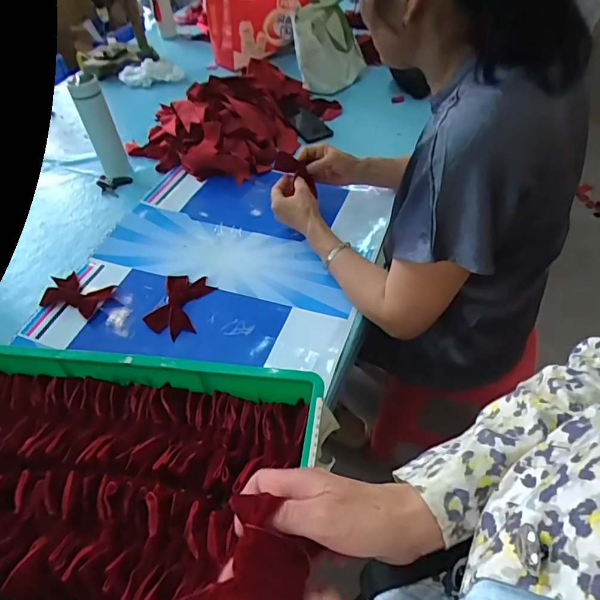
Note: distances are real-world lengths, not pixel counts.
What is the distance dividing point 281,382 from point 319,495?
31.6cm

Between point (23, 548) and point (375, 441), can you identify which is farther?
point (375, 441)

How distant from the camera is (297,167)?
34.43 inches

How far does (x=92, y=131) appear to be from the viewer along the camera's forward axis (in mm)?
1052

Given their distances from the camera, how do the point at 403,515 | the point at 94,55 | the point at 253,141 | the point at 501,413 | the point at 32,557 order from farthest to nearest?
the point at 94,55, the point at 253,141, the point at 32,557, the point at 501,413, the point at 403,515

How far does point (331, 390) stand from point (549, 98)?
0.480 m

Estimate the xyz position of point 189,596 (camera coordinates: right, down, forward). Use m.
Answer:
(-0.113, 0.302, 0.459)

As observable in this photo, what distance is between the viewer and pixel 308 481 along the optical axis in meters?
0.294

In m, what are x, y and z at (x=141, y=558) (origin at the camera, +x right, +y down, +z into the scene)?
(-0.175, 0.285, 0.497)

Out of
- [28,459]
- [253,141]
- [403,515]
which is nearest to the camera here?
[403,515]

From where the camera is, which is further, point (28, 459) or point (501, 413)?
point (28, 459)

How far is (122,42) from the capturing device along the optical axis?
62.23 inches

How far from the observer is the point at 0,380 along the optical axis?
2.211ft

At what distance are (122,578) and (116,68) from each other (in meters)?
1.567

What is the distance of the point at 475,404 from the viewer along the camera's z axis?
1.022 m

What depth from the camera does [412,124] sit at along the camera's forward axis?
114.1 centimetres

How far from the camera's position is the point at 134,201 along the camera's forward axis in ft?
3.377

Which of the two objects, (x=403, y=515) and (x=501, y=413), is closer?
(x=403, y=515)

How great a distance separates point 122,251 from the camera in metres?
0.907

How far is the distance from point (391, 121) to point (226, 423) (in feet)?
2.937

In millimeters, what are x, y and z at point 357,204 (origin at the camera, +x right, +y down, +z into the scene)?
(126, -208, 981)

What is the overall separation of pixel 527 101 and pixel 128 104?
1366 mm

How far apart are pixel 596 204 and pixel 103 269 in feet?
7.182
